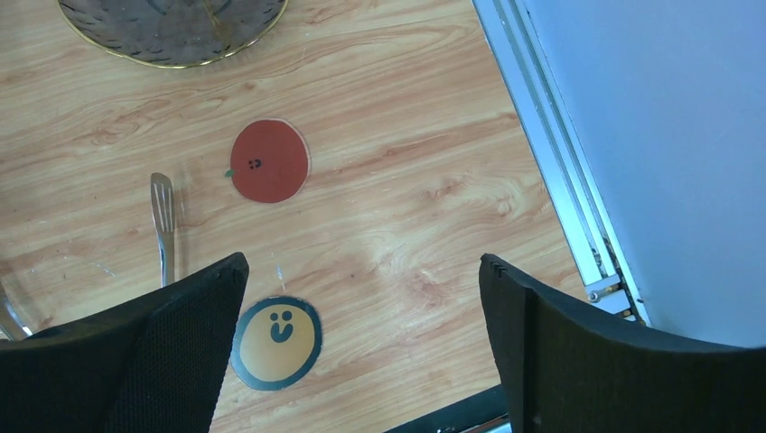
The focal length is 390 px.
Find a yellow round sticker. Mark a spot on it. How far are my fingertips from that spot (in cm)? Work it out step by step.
Where the fingertips would meet: at (363, 265), depth ≈ 14.9 cm
Yellow round sticker: at (277, 337), depth ≈ 36.9 cm
Forward = object depth - fingertip depth = 36.9 - 14.9 = 22.0 cm
Right of the fingertips ≈ -9.1 cm
Down from the fingertips ≈ 9.8 cm
Distance = sqrt(forward^2 + right^2 + down^2) = sqrt(22.0^2 + (-9.1)^2 + 9.8^2) = 25.7 cm
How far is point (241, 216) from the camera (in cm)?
38.1
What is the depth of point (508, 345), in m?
0.118
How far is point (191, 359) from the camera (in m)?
0.106
